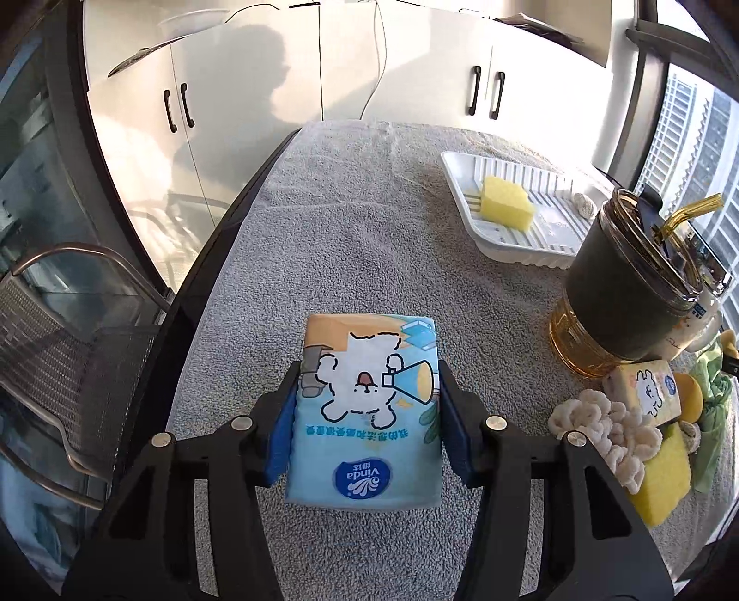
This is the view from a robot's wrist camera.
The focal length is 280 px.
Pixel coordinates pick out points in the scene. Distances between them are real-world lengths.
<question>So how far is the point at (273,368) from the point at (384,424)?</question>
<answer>93 millimetres</answer>
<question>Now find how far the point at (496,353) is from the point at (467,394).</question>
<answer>91 millimetres</answer>
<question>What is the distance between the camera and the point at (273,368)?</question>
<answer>163 millimetres</answer>
